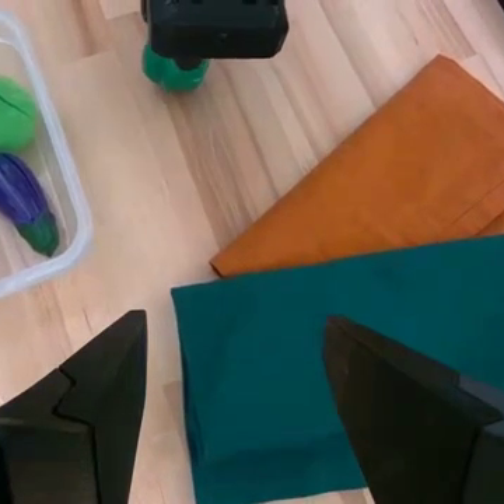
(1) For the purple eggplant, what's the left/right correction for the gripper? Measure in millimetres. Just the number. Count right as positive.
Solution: -122
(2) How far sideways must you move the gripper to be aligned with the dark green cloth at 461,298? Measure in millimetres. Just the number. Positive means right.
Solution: 158
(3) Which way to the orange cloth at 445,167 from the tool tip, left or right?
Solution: right
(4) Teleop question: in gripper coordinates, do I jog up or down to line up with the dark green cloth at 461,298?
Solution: down
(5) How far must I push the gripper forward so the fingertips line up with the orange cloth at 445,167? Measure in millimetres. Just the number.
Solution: 216
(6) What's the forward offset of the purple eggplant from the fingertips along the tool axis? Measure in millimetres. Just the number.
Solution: 178
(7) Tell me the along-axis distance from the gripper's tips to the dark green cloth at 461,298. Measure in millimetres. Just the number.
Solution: 157
